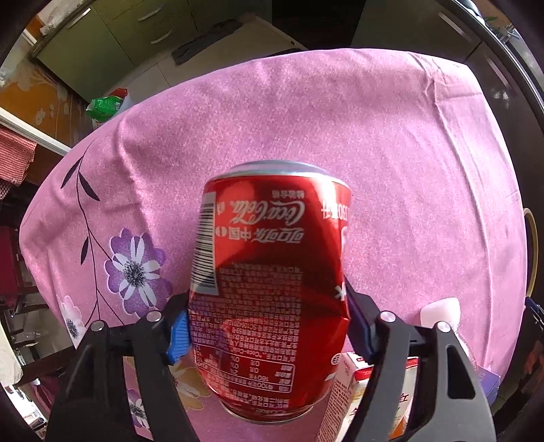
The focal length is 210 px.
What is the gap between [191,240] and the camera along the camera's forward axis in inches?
4.65

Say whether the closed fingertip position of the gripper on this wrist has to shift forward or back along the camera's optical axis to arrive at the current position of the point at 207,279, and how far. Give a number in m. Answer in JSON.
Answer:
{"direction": "back", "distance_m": 0.053}

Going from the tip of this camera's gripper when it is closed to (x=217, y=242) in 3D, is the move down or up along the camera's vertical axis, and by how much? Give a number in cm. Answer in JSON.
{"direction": "up", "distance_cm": 2.7}

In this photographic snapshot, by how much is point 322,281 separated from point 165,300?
0.333 ft

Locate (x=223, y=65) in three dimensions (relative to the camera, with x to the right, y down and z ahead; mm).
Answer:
(-271, -910, 933)

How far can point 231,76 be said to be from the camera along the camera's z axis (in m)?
0.102

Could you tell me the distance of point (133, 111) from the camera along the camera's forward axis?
0.107 metres

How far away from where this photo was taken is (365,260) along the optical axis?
0.382 ft

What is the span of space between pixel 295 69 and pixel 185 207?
10.8 centimetres

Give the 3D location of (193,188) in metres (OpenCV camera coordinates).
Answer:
(-0.046, -0.020, 0.118)

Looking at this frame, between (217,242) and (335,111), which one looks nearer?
(217,242)

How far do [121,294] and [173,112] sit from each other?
0.128m

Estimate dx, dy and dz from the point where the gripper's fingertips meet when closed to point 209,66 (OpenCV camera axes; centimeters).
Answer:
(-35.7, -95.2, 80.3)

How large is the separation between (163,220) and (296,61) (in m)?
0.131

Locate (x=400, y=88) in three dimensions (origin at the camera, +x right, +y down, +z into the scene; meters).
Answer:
(0.098, -0.101, 0.110)

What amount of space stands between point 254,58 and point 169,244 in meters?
1.262

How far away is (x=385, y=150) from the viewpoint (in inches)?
4.78

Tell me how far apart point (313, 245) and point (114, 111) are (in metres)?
1.201

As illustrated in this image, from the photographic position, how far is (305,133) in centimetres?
11.7

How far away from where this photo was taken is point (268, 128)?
112 millimetres

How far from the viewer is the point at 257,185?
7.0 cm

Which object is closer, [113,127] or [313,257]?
[313,257]

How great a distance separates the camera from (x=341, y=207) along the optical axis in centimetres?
7.2

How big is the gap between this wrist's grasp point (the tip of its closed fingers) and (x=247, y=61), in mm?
1261

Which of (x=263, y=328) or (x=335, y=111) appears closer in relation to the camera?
(x=263, y=328)
